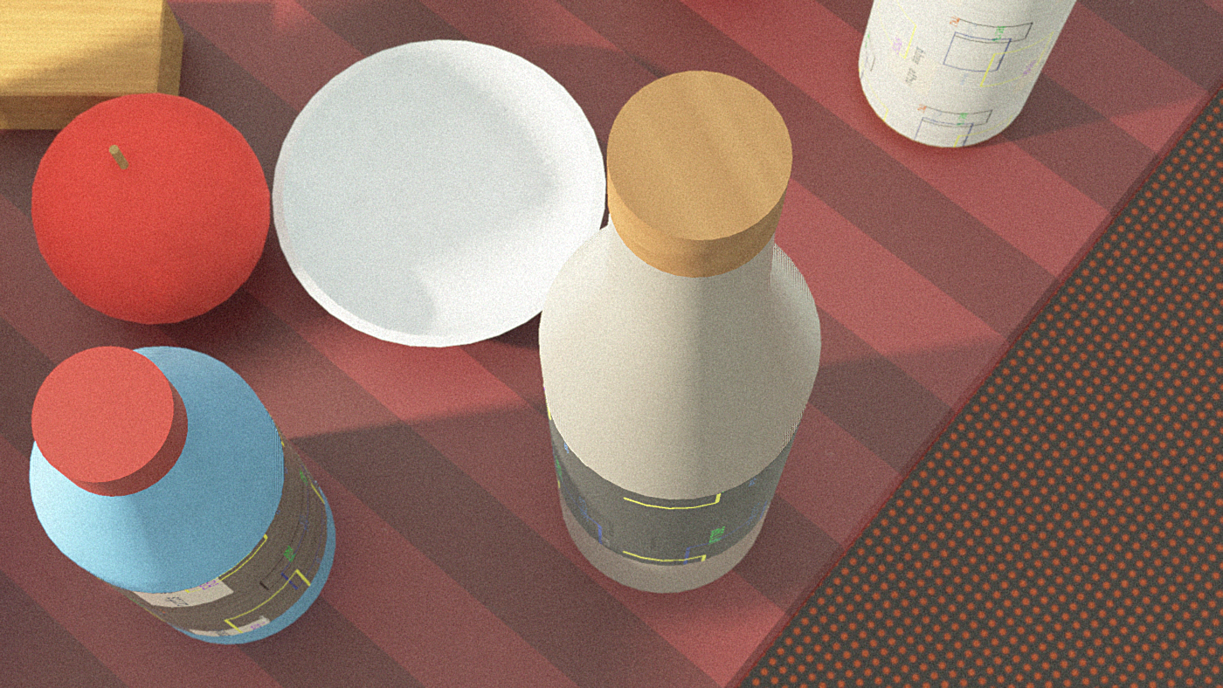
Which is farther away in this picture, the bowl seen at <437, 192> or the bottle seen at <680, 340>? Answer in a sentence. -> Looking at the bowl seen at <437, 192> and the bottle seen at <680, 340>, the one further back is the bowl.
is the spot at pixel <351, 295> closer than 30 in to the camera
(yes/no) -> yes
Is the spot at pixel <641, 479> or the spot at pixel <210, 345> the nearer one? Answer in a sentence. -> Of the two, the spot at pixel <641, 479> and the spot at pixel <210, 345>, the one nearest the camera is the spot at pixel <641, 479>.
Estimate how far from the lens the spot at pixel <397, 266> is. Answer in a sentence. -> In this image, the depth of the spot at pixel <397, 266> is roughly 20.4 in.
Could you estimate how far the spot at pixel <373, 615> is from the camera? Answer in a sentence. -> The z-distance from the camera to the spot at pixel <373, 615> is 19.2 in.
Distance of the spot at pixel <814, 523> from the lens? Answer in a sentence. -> Along the camera's viewing axis, the spot at pixel <814, 523> is 19.6 in out.
